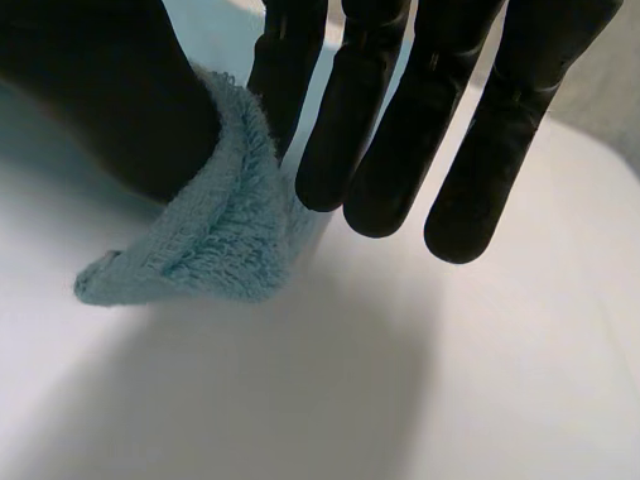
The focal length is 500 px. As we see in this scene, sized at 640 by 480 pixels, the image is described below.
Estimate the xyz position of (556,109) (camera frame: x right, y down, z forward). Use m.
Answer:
(0.292, -0.161, 0.624)

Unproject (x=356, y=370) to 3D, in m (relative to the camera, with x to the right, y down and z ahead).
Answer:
(0.013, 0.048, 0.182)

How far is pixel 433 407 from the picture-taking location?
0.182 meters

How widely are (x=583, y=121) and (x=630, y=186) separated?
15.8 cm

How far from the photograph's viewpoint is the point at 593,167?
51.3 centimetres

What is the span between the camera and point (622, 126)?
61.6cm

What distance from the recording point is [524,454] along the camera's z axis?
18.2 cm

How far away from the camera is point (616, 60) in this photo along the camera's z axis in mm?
585

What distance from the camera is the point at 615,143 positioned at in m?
0.628

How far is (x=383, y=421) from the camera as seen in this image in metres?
0.170

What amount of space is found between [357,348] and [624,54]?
0.573 m

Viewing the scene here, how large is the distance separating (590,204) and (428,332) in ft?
0.911

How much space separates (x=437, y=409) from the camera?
182mm

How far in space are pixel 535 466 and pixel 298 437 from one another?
90mm

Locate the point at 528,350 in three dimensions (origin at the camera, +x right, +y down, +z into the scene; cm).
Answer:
(9.4, 5.0, 22.5)

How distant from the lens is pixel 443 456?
0.168 m
